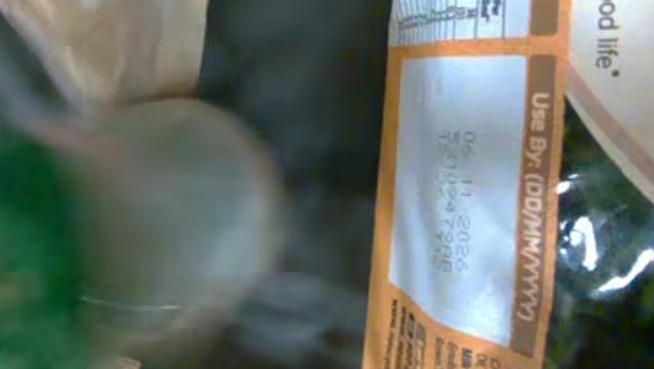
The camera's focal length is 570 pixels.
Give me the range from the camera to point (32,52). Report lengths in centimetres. 20.1 centimeters.
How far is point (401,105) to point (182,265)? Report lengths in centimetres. 10.6 centimeters.
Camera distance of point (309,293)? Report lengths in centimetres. 21.0 centimeters.
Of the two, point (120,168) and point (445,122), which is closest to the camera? Point (445,122).
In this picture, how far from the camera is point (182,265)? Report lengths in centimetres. 20.8 centimeters.
